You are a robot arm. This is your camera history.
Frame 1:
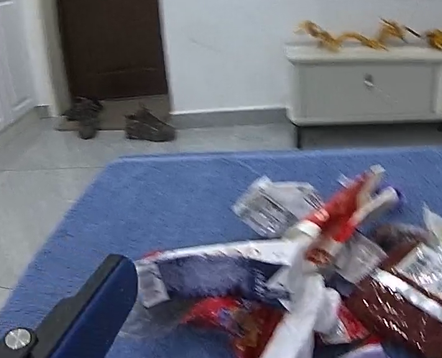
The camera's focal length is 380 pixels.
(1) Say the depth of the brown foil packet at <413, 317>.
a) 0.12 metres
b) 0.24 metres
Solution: b)
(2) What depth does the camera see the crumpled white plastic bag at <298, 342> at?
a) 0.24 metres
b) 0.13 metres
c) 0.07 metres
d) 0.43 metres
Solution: a)
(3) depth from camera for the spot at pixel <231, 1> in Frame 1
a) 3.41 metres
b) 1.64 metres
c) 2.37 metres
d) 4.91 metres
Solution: b)
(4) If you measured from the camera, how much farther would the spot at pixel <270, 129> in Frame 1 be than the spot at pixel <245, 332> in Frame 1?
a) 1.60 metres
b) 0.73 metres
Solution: a)
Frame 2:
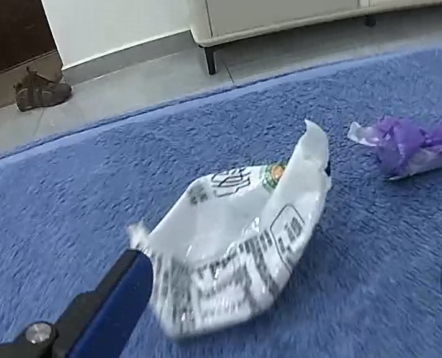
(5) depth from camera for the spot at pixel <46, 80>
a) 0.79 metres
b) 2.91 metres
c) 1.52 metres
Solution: c)
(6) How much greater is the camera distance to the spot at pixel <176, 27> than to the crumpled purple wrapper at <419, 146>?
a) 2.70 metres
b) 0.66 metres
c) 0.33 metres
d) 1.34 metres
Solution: d)
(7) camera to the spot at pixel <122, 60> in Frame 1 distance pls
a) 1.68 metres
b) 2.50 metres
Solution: b)
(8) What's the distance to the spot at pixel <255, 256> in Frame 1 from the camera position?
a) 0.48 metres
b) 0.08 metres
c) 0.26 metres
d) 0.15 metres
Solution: c)
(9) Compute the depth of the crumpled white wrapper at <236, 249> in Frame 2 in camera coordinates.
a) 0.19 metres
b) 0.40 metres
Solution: a)
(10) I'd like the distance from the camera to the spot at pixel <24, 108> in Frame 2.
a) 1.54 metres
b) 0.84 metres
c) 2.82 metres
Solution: a)
